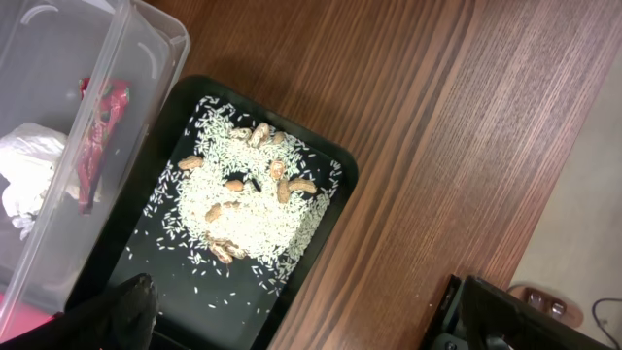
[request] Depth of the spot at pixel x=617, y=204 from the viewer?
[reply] 100.8 centimetres
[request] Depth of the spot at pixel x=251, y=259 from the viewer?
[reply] 32.4 centimetres
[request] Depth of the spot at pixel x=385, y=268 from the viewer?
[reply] 32.6 centimetres
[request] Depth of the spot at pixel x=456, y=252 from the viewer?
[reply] 32.6 centimetres
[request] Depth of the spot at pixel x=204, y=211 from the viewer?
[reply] 32.2 centimetres
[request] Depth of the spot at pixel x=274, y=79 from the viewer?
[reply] 31.9 centimetres
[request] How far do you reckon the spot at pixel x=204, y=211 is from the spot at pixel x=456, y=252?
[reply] 26.3 centimetres
